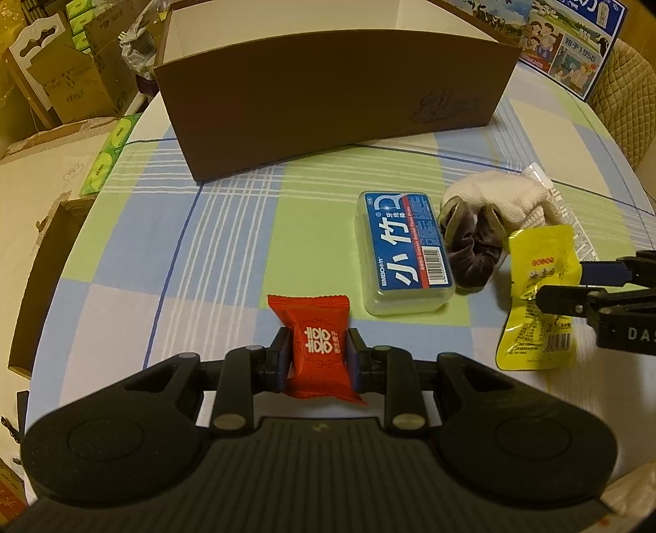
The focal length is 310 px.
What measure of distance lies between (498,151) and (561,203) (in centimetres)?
9.5

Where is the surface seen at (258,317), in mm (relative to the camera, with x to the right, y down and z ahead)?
(-41, 38, 195)

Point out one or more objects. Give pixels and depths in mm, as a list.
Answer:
- brown open box (328, 94): 217 mm
- red candy packet (317, 349): 137 mm
- checked tablecloth (229, 229): 230 mm

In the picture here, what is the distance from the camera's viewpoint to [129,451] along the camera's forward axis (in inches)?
1.69

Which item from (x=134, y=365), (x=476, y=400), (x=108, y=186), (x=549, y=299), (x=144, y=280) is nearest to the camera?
(x=476, y=400)

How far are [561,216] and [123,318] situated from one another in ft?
1.18

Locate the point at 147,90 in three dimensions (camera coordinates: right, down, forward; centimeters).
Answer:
(-59.9, -58.7, 81.5)

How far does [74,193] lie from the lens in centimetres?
60.6

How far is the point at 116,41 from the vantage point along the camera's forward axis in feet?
2.21

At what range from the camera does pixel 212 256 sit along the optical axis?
0.22 meters

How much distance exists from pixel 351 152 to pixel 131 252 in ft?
0.71

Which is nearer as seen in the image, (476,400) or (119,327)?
(476,400)

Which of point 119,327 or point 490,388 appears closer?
point 490,388

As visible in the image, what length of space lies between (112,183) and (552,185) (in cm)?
45.0

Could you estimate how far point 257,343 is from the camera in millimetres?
187

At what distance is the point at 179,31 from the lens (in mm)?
288

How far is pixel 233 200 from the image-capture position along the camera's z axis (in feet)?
0.80

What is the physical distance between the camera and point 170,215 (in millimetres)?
235
